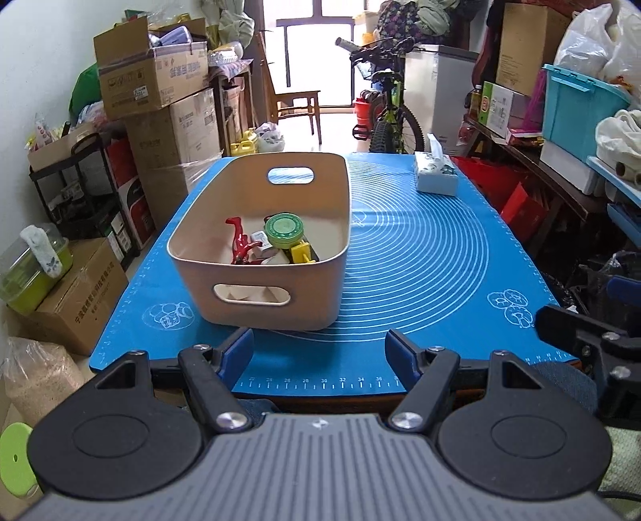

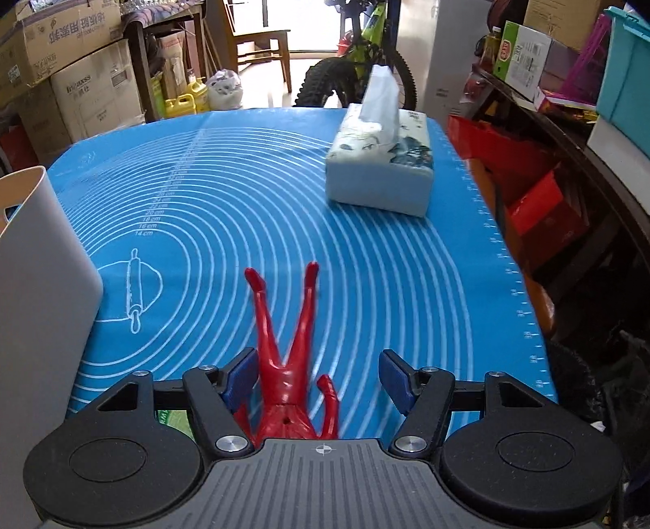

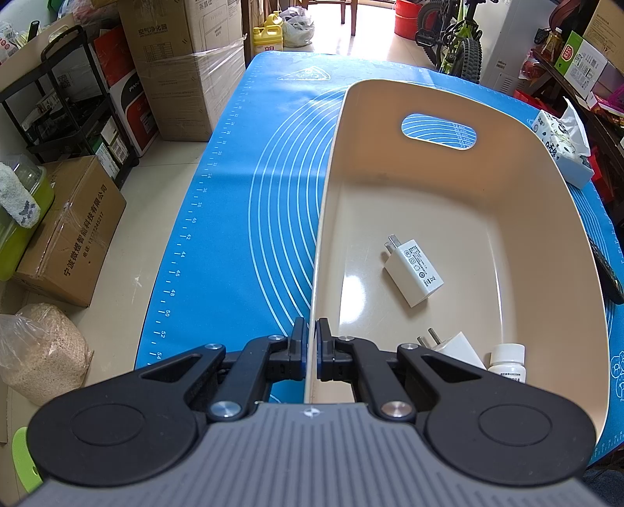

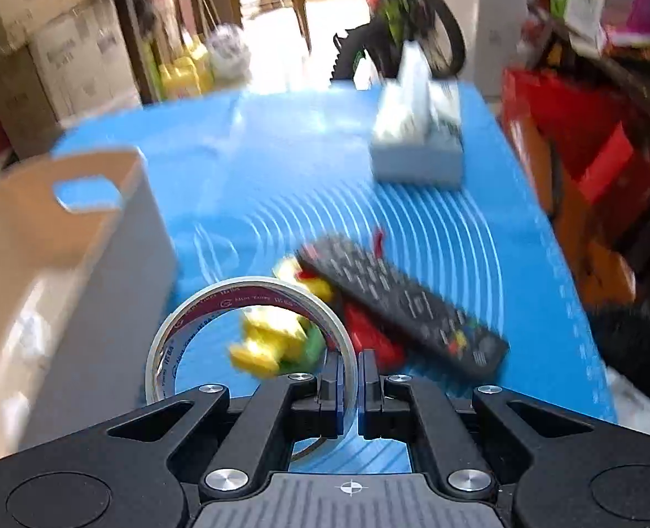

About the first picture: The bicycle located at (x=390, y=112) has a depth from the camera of 115 centimeters.
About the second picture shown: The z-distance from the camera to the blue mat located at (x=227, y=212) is 26 centimeters.
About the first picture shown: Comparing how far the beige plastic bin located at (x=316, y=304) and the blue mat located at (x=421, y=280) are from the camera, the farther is the blue mat.
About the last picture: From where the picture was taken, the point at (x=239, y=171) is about 45 centimeters away.
